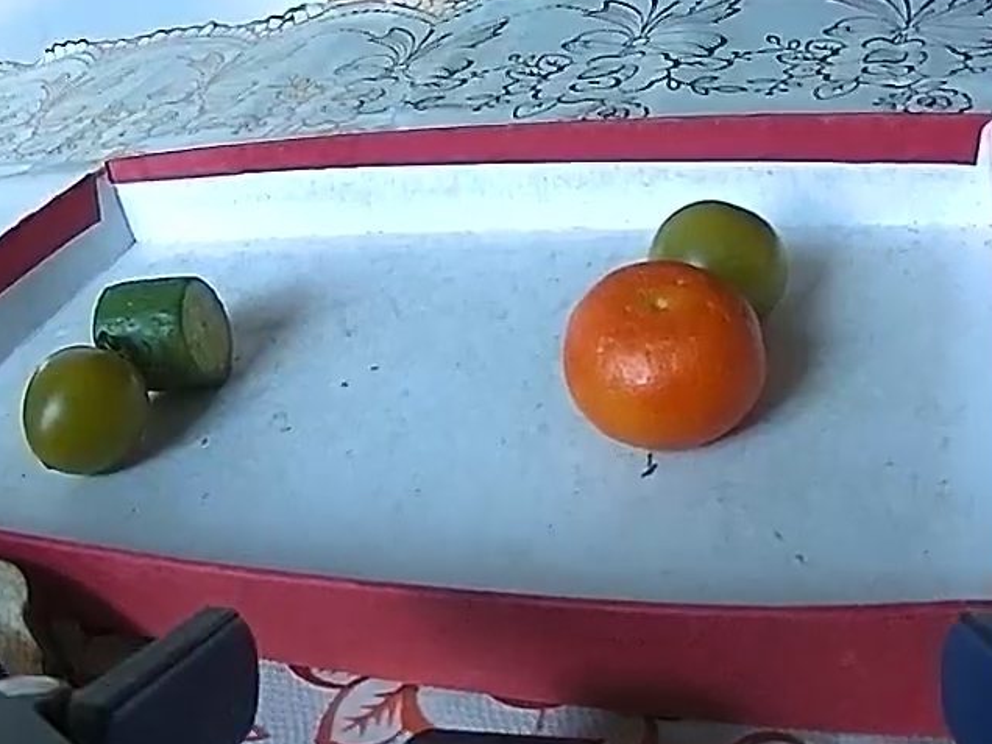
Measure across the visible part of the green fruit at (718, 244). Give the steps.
True size ≈ 3.3 cm
Opposite edges: (669, 217), (787, 281)
Size in the image = √((787 - 669)² + (281 - 217)²) = 134 px
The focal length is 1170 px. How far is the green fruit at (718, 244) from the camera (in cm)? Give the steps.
Distance = focal length × true size / size in the image = 1170 × 3.3 / 134 = 28.8 cm
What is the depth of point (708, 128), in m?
0.332
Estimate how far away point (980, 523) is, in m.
0.221
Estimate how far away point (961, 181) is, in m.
0.314
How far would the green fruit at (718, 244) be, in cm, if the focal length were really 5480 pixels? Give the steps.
Distance = focal length × true size / size in the image = 5480 × 3.3 / 134 = 135.0 cm
